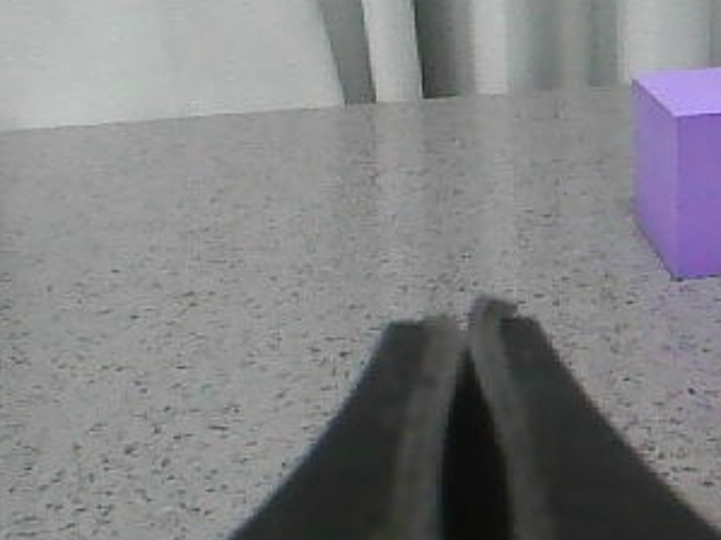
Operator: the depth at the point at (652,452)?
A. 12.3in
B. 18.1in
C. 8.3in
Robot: A
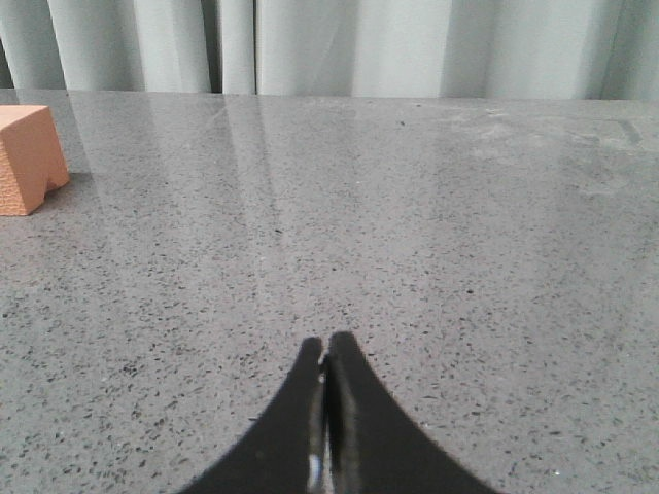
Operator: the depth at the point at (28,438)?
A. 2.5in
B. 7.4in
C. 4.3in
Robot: B
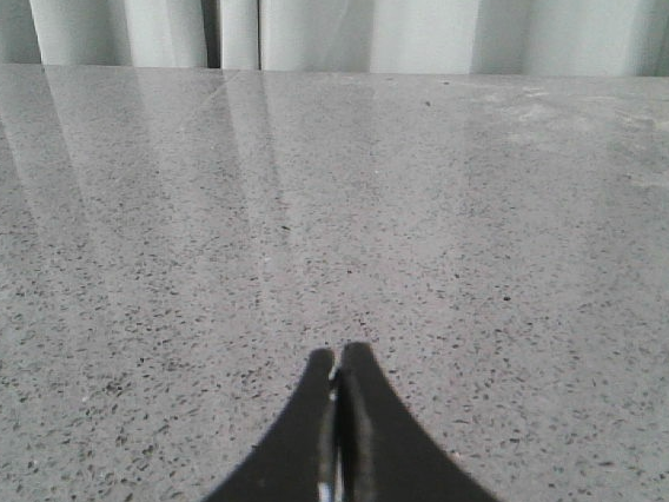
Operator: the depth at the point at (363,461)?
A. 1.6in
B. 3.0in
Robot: B
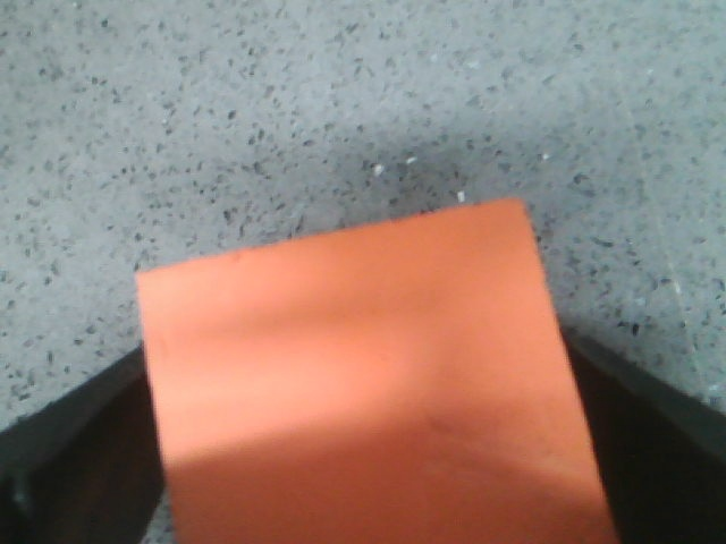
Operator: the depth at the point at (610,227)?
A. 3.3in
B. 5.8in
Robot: B
